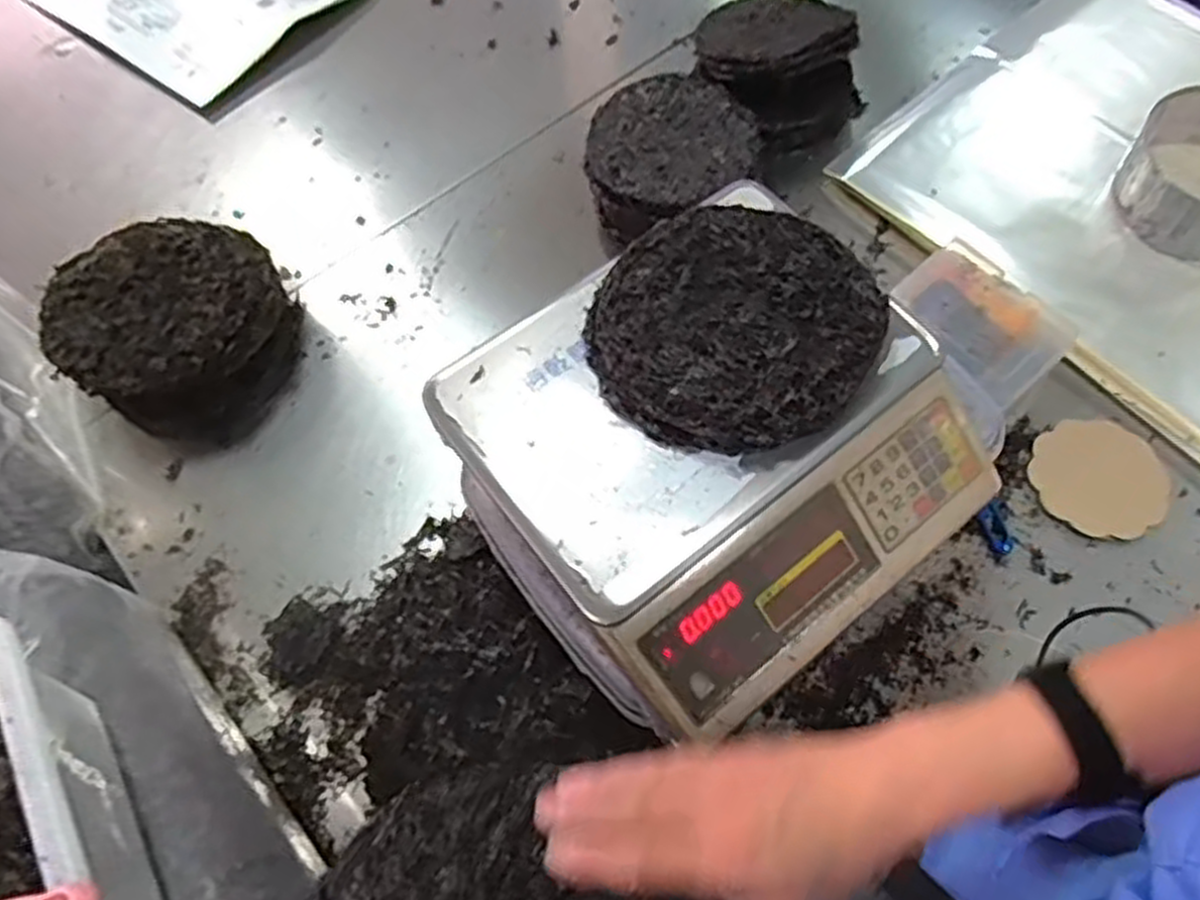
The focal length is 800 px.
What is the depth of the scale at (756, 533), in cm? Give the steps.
Opposite edges: (527, 602), (916, 322)
Real span ≈ 36.3 cm
Span in the image = √((916 − 527)² + (602 − 322)²) = 479 px
Distance = focal length × real span ÷ span in the image = 800 × 36.3 ÷ 479 = 60.6 cm
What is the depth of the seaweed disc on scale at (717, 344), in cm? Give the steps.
Opposite edges: (583, 329), (888, 329)
Real span ≈ 22.2 cm
Span in the image = 888 − 583 = 305 px
Distance = focal length × real span ÷ span in the image = 800 × 22.2 ÷ 305 = 58.2 cm
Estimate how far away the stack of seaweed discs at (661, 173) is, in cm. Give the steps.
Opposite edges: (595, 207), (754, 119)
Real span ≈ 22.7 cm
Span in the image = √((754 − 595)² + (207 − 119)²) = 182 px
Distance = focal length × real span ÷ span in the image = 800 × 22.7 ÷ 182 = 99.8 cm
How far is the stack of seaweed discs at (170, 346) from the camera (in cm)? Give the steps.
Opposite edges: (38, 332), (301, 332)
Real span ≈ 29.4 cm
Span in the image = 301 − 38 = 263 px
Distance = focal length × real span ÷ span in the image = 800 × 29.4 ÷ 263 = 89.4 cm
